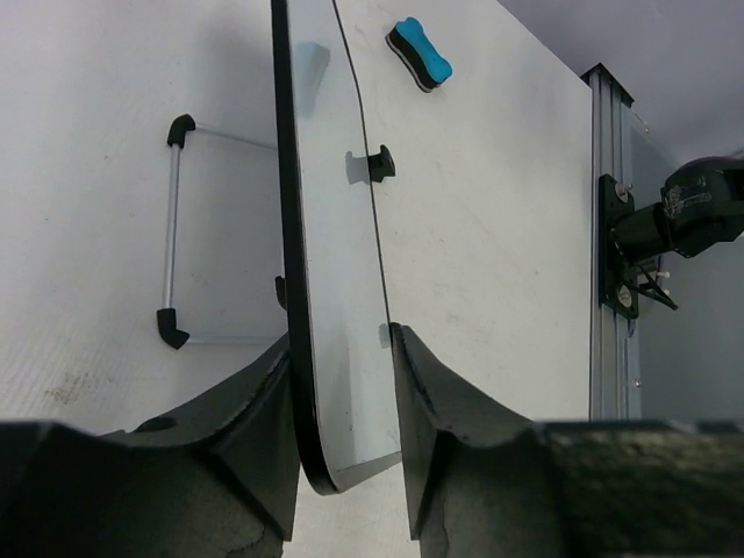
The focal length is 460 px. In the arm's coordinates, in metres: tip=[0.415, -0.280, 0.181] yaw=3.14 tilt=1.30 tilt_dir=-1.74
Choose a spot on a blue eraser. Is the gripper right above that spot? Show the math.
Blue eraser: pixel (409, 41)
Spot straight below the gripper: (223, 393)
Gap right in the picture ≈ 0.131 m
Gap up in the picture ≈ 0.349 m
Picture right, in the arm's axes = (cos(yaw), sin(yaw)) = (cos(3.14), sin(3.14)) = (-1.000, 0.002)
Picture up, in the arm's axes = (-sin(yaw), cos(yaw)) = (-0.002, -1.000)
Move = gap right × picture right + gap up × picture up = 0.131 × (-1.000, 0.002) + 0.349 × (-0.002, -1.000) = (-0.132, -0.349) m
New position = tip + move = (0.415, -0.280) + (-0.132, -0.349) = (0.283, -0.629) m
Distance to move = √((-0.132)² + (-0.349)²) = 0.373 m
Lined up (within 0.02 m)? 0.373 ≥ 0.02, so no
